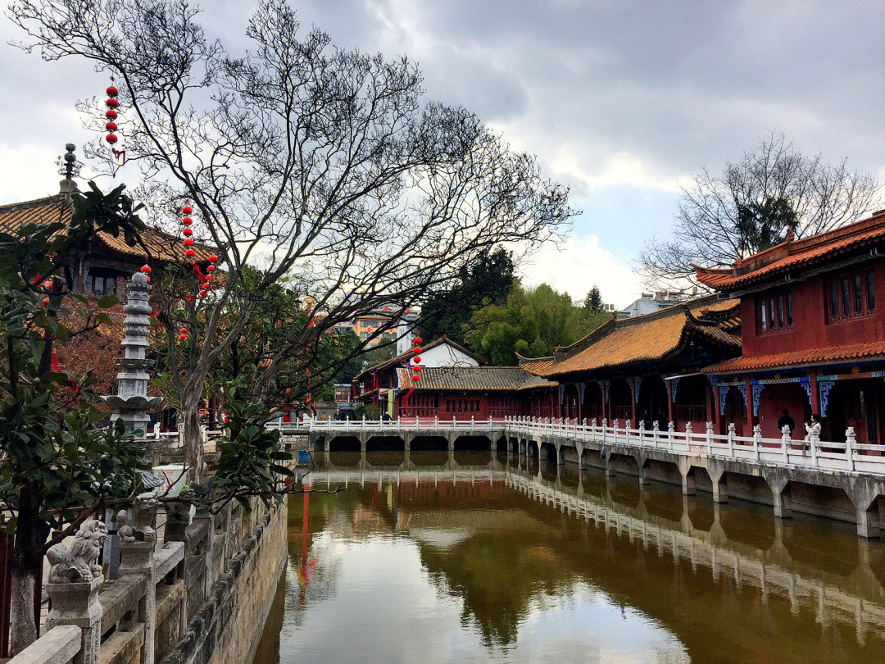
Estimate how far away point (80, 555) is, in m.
3.068
